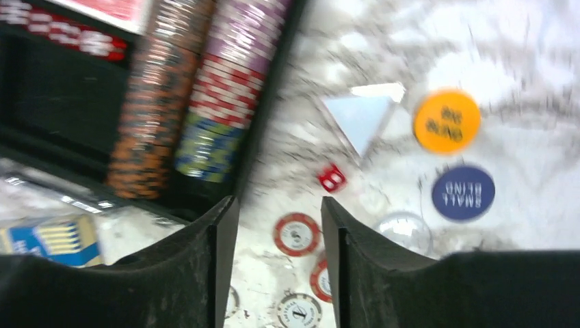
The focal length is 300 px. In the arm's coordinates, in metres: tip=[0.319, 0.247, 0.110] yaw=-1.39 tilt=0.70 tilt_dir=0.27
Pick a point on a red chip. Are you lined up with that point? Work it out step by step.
Red chip: pixel (297, 230)
Where the gripper would land, going straight down: (294, 168)
Offset right in the picture ~ 0.002 m
Offset up in the picture ~ -0.054 m
Picture right, in the arm's axes = (cos(yaw), sin(yaw)) = (cos(-1.39), sin(-1.39)) = (0.180, -0.984)
Picture up, in the arm's axes = (-sin(yaw), cos(yaw)) = (0.984, 0.180)
Move = offset right * picture right + offset up * picture up = 0.002 * (0.180, -0.984) + (-0.054) * (0.984, 0.180) = (-0.053, -0.012) m
New position = tip + move = (0.319, 0.247) + (-0.053, -0.012) = (0.266, 0.235) m
Length of the move = sqrt((-0.053)**2 + (-0.012)**2) = 0.054 m
Lined up (within 0.02 m)? 0.054 >= 0.02, so no
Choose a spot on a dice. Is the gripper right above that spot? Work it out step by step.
Dice: pixel (331, 178)
Where the gripper would land, going straight down: (294, 168)
Offset right in the picture ~ 0.030 m
Offset up in the picture ~ -0.007 m
Picture right, in the arm's axes = (cos(yaw), sin(yaw)) = (cos(-1.39), sin(-1.39)) = (0.180, -0.984)
Picture up, in the arm's axes = (-sin(yaw), cos(yaw)) = (0.984, 0.180)
Move = offset right * picture right + offset up * picture up = 0.030 * (0.180, -0.984) + (-0.007) * (0.984, 0.180) = (-0.001, -0.031) m
New position = tip + move = (0.319, 0.247) + (-0.001, -0.031) = (0.318, 0.216) m
Length of the move = sqrt((-0.001)**2 + (-0.031)**2) = 0.031 m
Lined up (within 0.02 m)? 0.031 >= 0.02, so no
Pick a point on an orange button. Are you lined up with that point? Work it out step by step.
Orange button: pixel (448, 119)
Where the gripper would land, going straight down: (294, 168)
Offset right in the picture ~ 0.118 m
Offset up in the picture ~ 0.039 m
Picture right, in the arm's axes = (cos(yaw), sin(yaw)) = (cos(-1.39), sin(-1.39)) = (0.180, -0.984)
Picture up, in the arm's axes = (-sin(yaw), cos(yaw)) = (0.984, 0.180)
Move = offset right * picture right + offset up * picture up = 0.118 * (0.180, -0.984) + 0.039 * (0.984, 0.180) = (0.060, -0.109) m
New position = tip + move = (0.319, 0.247) + (0.060, -0.109) = (0.379, 0.138) m
Length of the move = sqrt(0.060**2 + (-0.109)**2) = 0.124 m
Lined up (within 0.02 m)? 0.124 >= 0.02, so no
